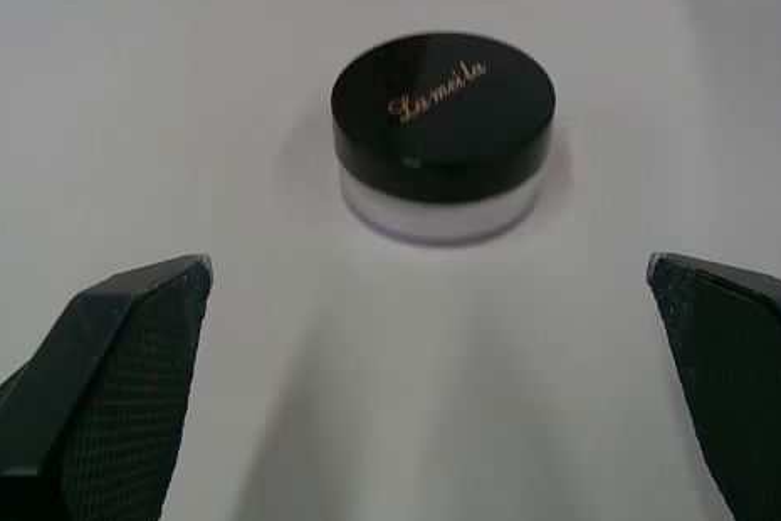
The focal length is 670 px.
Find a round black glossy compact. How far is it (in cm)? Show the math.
Pixel: (442, 115)
Endpoints: (335, 137), (550, 137)
Size in the image = 550 - 335 = 215 px
Real size ≈ 4.9 cm
Depth = focal length * real size / size in the image = 670 * 4.9 / 215 = 15.3 cm
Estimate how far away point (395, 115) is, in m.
0.153
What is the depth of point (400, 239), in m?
0.159
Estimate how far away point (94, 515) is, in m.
0.061
